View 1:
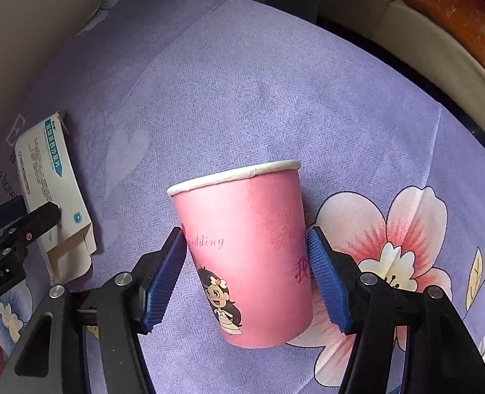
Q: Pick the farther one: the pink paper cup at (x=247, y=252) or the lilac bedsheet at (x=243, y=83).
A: Looks like the lilac bedsheet.
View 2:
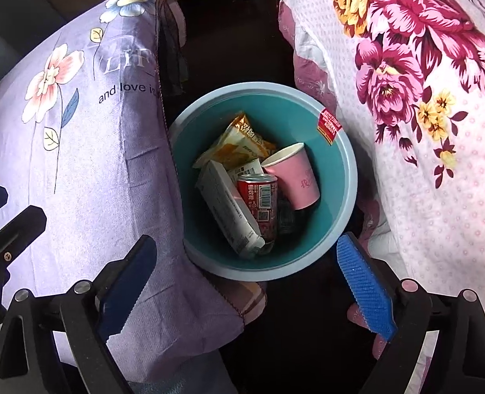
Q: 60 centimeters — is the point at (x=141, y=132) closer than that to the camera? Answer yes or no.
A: yes
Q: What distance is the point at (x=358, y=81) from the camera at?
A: It's 28.1 centimeters away.
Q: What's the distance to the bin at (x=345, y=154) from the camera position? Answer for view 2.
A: Close to 25.3 centimeters.
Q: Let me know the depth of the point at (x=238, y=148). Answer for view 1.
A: 16.7 centimeters.
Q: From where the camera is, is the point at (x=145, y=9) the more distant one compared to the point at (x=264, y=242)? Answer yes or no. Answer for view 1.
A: yes
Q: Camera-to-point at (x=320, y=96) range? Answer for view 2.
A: Approximately 52.6 centimeters.
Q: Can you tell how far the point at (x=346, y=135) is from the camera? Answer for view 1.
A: 16.4 centimeters.
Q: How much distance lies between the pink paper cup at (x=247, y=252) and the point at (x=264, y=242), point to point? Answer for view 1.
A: Best guess: 0.8 centimeters.
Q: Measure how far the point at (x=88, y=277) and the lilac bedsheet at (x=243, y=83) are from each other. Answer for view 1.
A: Around 19.8 centimeters.
